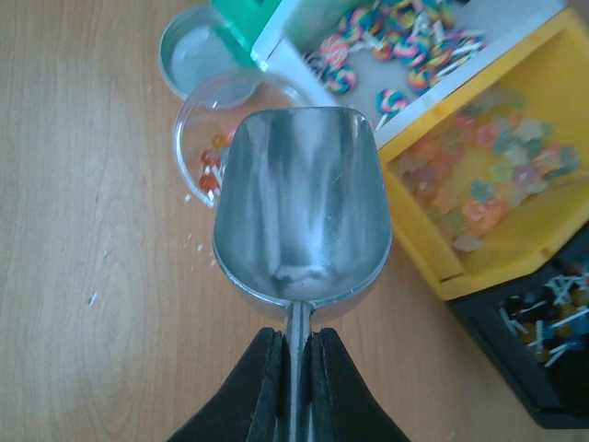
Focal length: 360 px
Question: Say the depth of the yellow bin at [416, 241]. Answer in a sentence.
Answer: In this image, the depth of the yellow bin at [416, 241] is roughly 0.266 metres.

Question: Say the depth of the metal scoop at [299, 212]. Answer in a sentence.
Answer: In this image, the depth of the metal scoop at [299, 212] is roughly 0.116 metres.

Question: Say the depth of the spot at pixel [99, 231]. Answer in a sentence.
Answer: In this image, the depth of the spot at pixel [99, 231] is roughly 0.281 metres.

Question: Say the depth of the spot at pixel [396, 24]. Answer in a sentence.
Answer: In this image, the depth of the spot at pixel [396, 24] is roughly 0.302 metres.

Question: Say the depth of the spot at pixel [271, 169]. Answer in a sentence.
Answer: In this image, the depth of the spot at pixel [271, 169] is roughly 0.124 metres.

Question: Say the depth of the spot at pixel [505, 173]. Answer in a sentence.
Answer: In this image, the depth of the spot at pixel [505, 173] is roughly 0.306 metres.

